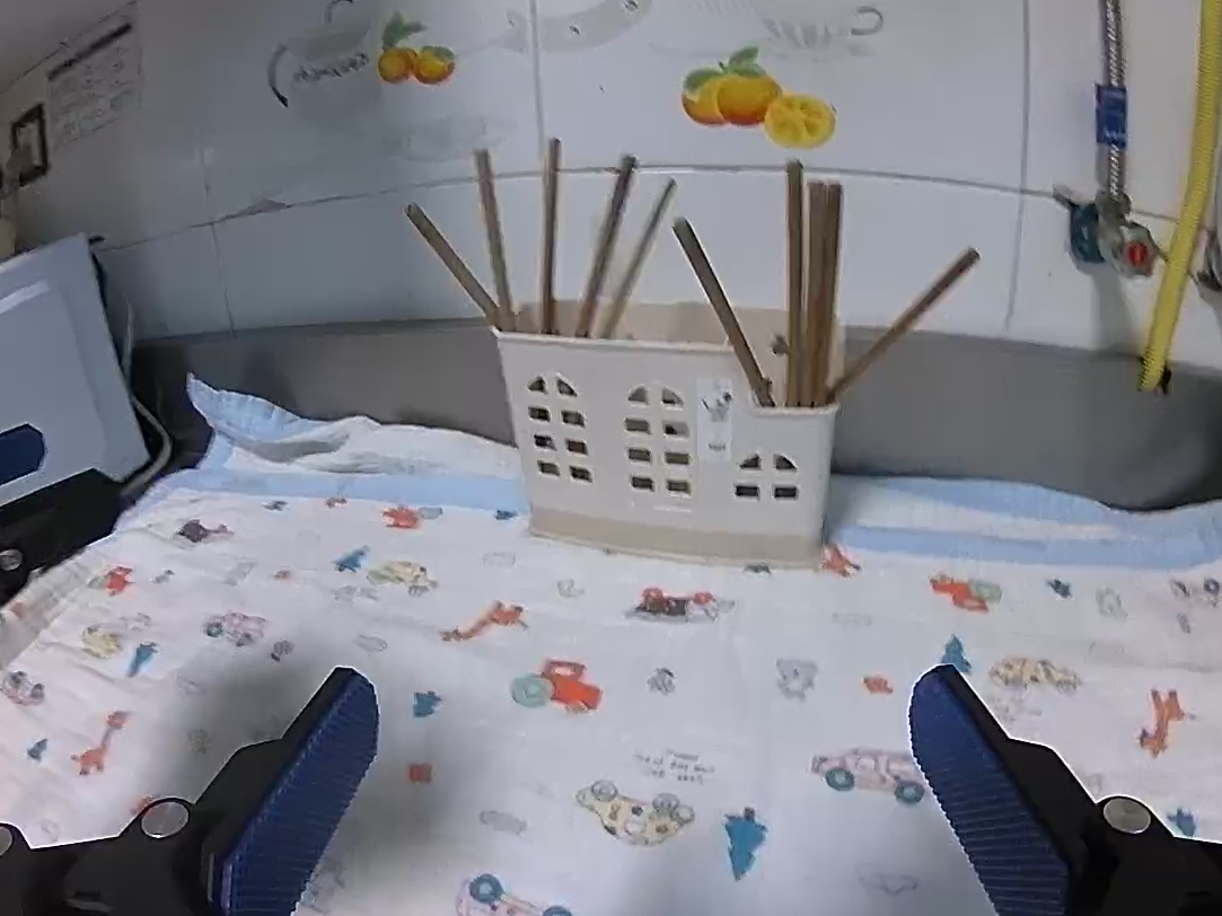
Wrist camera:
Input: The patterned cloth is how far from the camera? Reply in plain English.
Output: The range from the camera to the patterned cloth is 0.238 m.
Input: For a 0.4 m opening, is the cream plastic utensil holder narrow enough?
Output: Yes.
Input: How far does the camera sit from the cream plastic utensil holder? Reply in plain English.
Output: From the lens, the cream plastic utensil holder is about 0.392 m away.
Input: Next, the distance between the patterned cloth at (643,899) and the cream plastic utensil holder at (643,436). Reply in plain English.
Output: The actual distance between the patterned cloth at (643,899) and the cream plastic utensil holder at (643,436) is close to 0.244 m.
